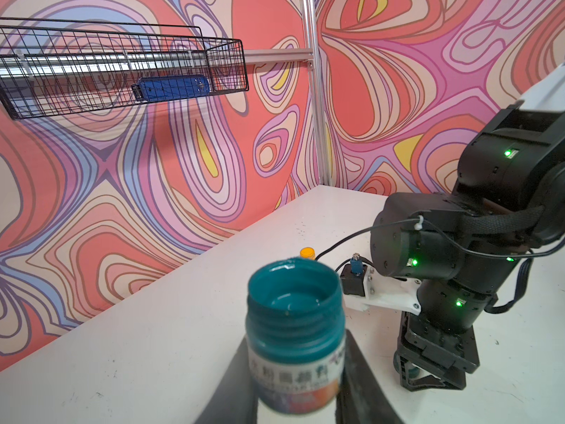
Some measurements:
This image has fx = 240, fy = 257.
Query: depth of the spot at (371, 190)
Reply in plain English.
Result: The camera's distance to the spot at (371, 190) comes out to 86.9 centimeters.
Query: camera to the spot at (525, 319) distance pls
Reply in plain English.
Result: The spot at (525, 319) lies at roughly 34.1 centimeters from the camera.
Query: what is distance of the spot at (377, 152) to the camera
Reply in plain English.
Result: Measured from the camera, the spot at (377, 152) is 79.6 centimeters away.
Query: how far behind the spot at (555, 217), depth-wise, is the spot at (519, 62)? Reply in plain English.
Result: Seen from the camera, the spot at (519, 62) lies further off than the spot at (555, 217) by about 32.0 centimeters.
